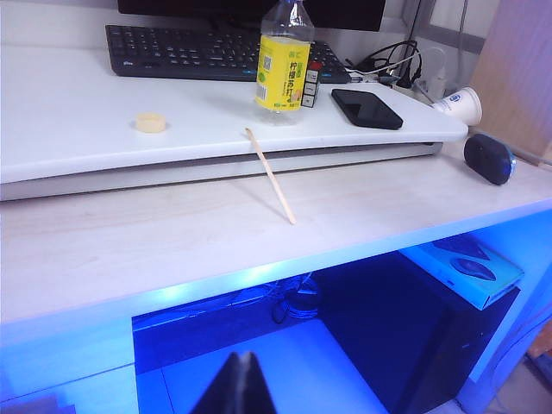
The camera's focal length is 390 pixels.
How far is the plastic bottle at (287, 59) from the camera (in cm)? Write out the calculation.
Real span ≈ 6.3 cm
Opposite edges: (259, 57), (307, 61)
Span in the image = √((307 − 259)² + (61 − 57)²) = 48 px
Depth = focal length × real span / span in the image = 390 × 6.3 / 48 = 51.2 cm
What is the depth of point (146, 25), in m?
0.76
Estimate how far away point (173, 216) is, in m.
0.43
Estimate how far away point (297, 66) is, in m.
0.51
